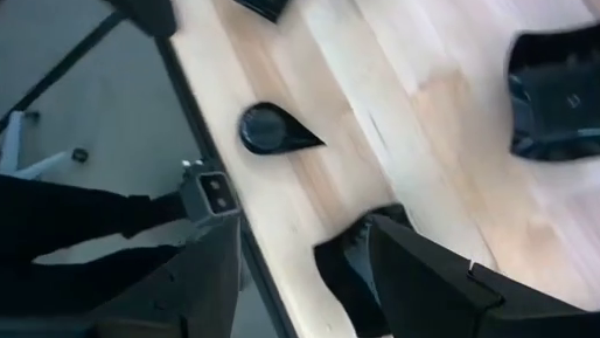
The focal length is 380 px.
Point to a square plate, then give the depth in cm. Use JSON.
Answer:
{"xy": [343, 273], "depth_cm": 31.6}

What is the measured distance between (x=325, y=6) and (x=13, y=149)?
1920 mm

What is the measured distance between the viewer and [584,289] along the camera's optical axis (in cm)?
27.9

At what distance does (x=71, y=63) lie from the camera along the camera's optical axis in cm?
166.4

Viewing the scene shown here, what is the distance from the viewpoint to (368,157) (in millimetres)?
335

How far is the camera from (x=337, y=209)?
345mm

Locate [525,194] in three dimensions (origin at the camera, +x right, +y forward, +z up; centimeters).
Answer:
(16.8, 29.2, -1.9)

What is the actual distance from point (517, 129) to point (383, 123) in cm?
10.0

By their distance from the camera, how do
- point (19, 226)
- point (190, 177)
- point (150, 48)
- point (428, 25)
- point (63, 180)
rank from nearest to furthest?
point (428, 25)
point (190, 177)
point (19, 226)
point (150, 48)
point (63, 180)

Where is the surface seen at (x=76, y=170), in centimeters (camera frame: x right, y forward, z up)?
(-101.2, 165.0, -0.5)

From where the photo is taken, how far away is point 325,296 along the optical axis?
1.151 feet

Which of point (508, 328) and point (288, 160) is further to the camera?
point (288, 160)

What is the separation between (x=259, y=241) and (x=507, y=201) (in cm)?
21.8

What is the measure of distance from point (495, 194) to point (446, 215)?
0.128ft

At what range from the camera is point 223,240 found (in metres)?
0.086

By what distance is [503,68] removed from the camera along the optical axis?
297 mm

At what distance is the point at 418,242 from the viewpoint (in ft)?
0.290

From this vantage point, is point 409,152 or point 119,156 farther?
point 119,156
